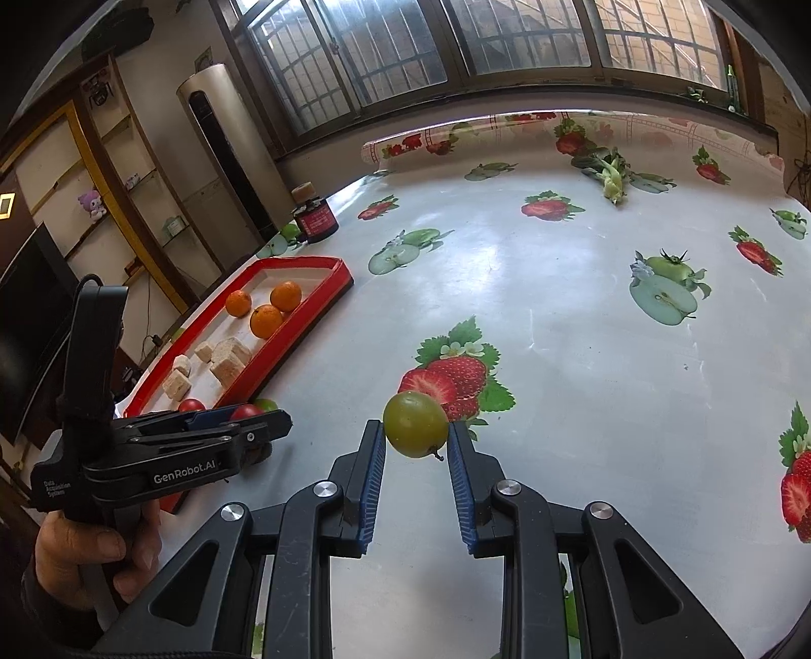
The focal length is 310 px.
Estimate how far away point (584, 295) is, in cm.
20.7
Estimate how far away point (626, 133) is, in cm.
34.2
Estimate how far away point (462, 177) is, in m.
0.461
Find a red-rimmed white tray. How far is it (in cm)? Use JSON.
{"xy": [212, 323], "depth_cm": 36.5}
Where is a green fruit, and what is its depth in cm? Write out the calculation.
Position in the image: (415, 422)
Endpoints: (415, 392), (415, 457)
Span in pixels = 457 - 392 = 65 px
Actual span ≈ 2.6 cm
Distance = focal length · actual span / span in pixels = 310 · 2.6 / 65 = 12.4 cm
